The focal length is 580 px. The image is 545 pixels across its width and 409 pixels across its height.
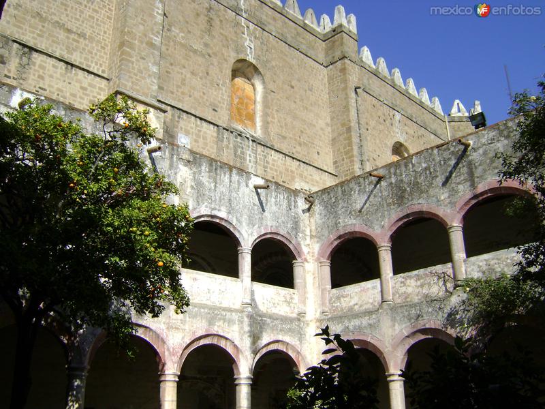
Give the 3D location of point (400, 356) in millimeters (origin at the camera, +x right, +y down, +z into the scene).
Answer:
(2580, 3046, 11742)

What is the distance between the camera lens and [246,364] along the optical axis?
464 inches

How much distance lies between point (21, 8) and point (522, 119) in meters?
11.0

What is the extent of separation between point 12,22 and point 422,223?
1125cm

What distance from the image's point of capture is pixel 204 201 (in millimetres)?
12078

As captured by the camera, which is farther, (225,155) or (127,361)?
(225,155)

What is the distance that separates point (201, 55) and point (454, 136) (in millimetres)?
13735

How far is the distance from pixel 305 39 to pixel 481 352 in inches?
708

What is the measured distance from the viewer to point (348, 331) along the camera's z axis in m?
12.8

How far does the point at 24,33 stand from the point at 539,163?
11.1m

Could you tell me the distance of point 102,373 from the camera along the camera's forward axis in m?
13.1

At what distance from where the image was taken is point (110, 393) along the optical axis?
13148 mm

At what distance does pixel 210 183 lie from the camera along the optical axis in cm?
1230

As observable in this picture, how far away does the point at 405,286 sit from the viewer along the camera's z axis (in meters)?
12.3

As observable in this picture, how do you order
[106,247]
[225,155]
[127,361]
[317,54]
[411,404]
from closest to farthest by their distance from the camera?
[411,404]
[106,247]
[127,361]
[225,155]
[317,54]

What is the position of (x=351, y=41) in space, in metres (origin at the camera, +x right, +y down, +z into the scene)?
(2.78, -5.73, 20.61)

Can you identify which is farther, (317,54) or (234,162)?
(317,54)

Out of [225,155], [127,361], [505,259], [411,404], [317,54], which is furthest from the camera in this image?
[317,54]

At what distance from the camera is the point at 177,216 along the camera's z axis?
7.86 meters

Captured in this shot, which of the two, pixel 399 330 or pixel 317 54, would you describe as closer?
pixel 399 330

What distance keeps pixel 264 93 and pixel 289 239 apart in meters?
6.10

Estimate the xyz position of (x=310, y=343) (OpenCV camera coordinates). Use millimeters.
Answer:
(868, 3127, 13180)

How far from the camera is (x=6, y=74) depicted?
498 inches
